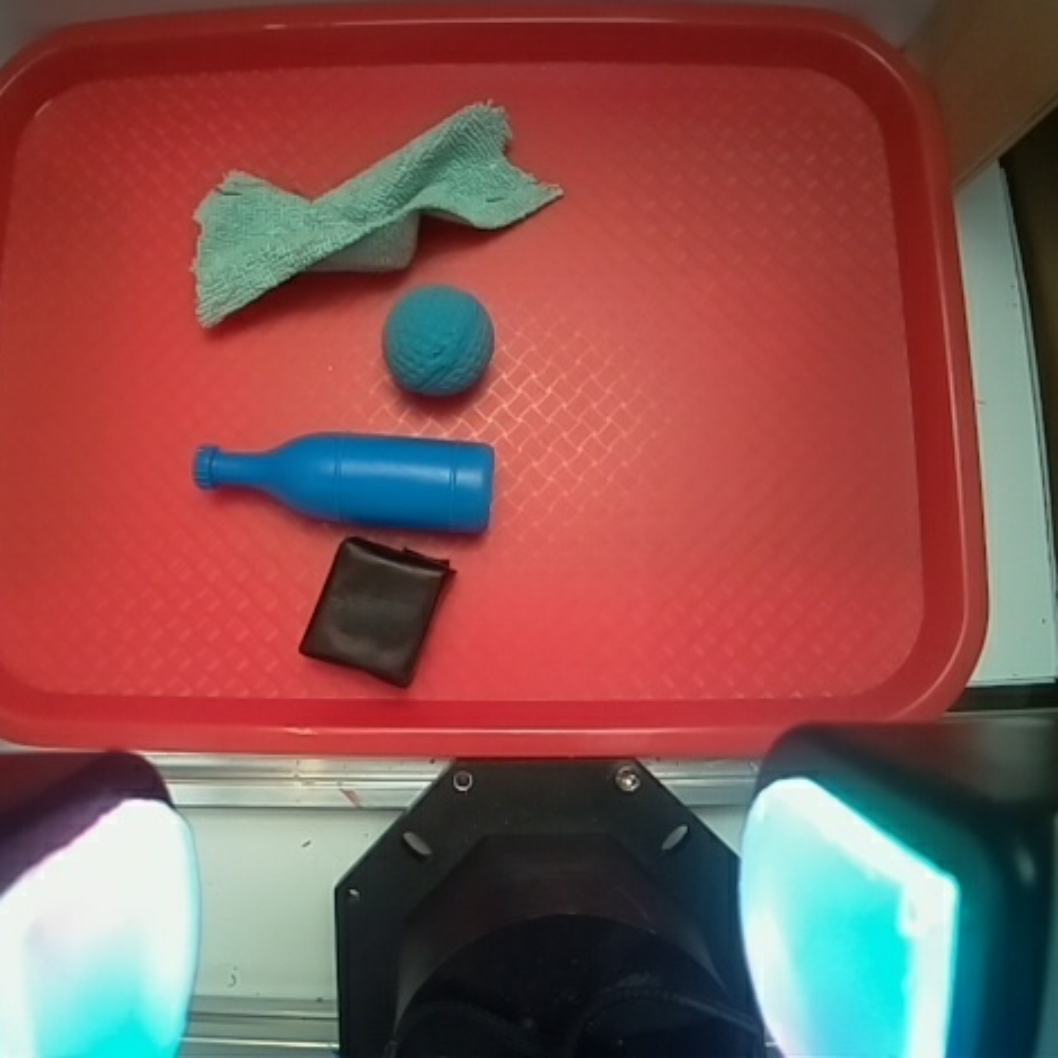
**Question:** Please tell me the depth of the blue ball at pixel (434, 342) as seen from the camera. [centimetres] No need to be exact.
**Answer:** 26

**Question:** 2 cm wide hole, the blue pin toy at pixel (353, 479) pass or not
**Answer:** no

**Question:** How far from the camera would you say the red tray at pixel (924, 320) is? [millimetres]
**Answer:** 284

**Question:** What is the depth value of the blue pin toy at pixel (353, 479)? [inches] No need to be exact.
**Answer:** 10

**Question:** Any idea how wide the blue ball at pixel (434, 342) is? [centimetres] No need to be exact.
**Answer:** 4

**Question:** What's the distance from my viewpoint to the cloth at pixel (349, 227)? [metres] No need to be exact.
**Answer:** 0.28

